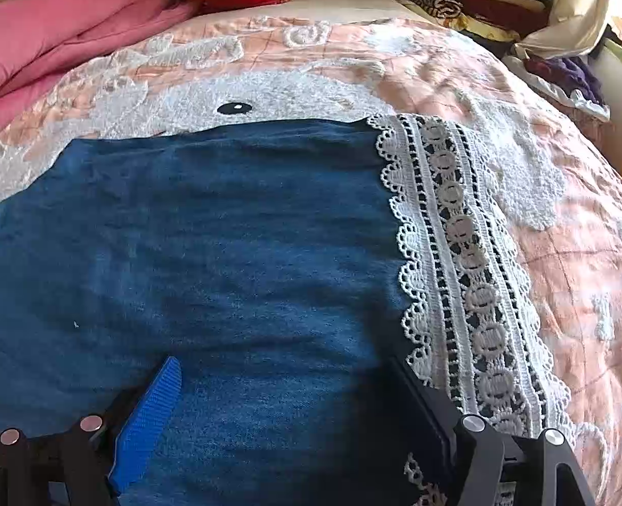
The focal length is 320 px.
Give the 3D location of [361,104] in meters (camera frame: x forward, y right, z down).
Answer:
(0.235, 0.043, -0.121)

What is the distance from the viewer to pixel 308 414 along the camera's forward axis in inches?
3.80

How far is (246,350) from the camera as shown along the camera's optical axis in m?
0.110

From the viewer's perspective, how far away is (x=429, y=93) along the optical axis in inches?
9.61

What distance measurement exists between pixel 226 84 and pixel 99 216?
7.87 inches

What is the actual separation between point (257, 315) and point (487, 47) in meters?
1.670

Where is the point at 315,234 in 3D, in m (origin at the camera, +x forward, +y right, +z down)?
(0.137, 0.002, -0.008)

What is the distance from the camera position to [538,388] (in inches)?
3.30

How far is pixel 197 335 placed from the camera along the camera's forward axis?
11.4 centimetres

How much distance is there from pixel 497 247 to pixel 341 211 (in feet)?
0.247

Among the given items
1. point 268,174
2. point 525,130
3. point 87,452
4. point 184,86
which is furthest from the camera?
point 184,86

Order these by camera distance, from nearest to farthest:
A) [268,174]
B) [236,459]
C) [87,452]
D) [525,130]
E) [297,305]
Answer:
[87,452] → [236,459] → [297,305] → [268,174] → [525,130]

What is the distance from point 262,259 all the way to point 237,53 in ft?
1.138

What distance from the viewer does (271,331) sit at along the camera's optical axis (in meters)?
0.114

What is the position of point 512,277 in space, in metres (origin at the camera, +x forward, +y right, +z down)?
(0.118, 0.089, 0.009)

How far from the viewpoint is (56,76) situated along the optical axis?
471 millimetres

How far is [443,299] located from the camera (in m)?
0.115

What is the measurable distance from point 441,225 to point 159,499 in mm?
165

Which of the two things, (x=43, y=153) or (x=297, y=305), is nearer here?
(x=297, y=305)

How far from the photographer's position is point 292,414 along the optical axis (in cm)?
9.7

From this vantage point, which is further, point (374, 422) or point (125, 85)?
point (125, 85)

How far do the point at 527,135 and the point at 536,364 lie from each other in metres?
0.218
